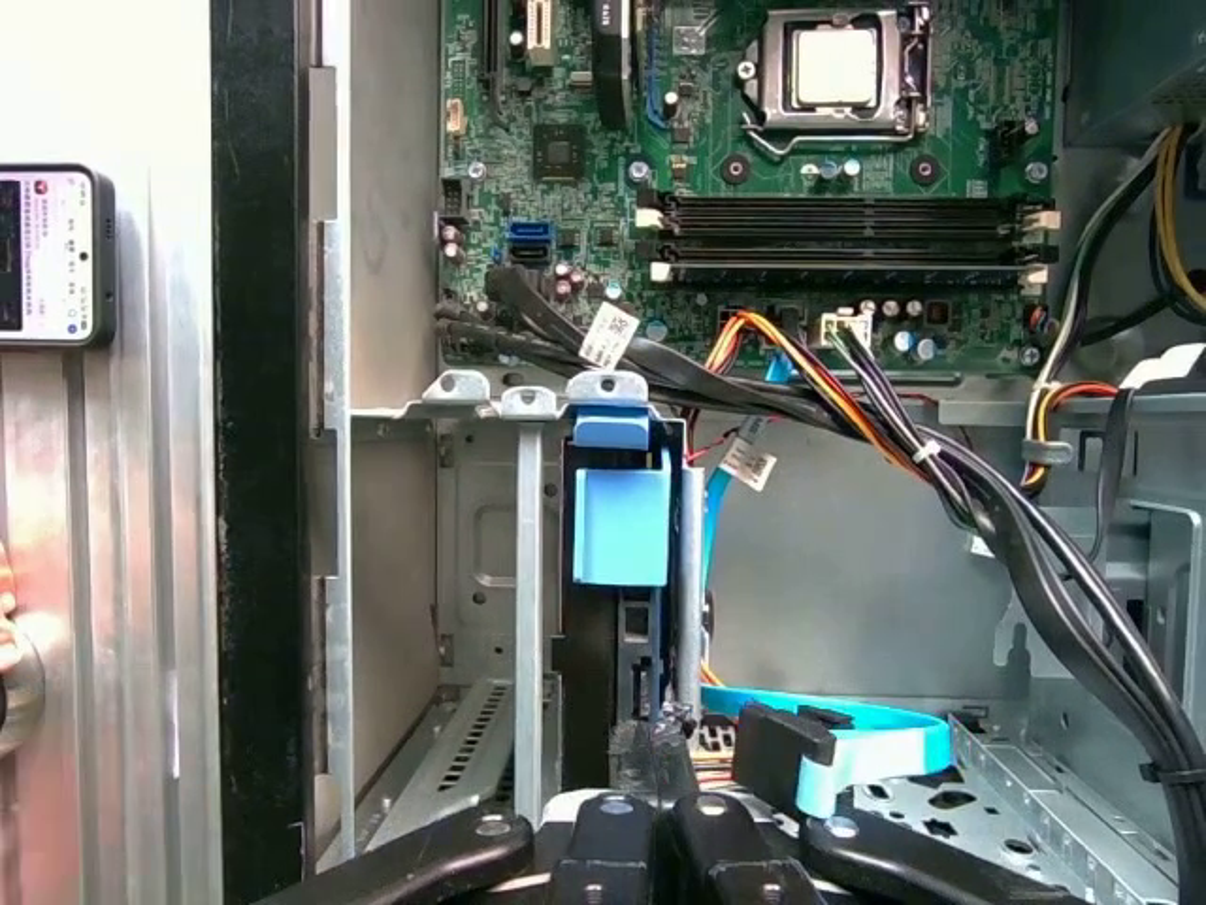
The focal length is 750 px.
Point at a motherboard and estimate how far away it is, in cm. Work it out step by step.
Pixel: (698, 161)
Endpoints: (443, 190), (1052, 190)
Size in the image = 1052 - 443 = 609 px
True size ≈ 24.2 cm
Depth = focal length · true size / size in the image = 750 · 24.2 / 609 = 29.8 cm
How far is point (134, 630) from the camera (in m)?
0.340
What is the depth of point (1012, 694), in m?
0.320
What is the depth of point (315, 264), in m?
0.155
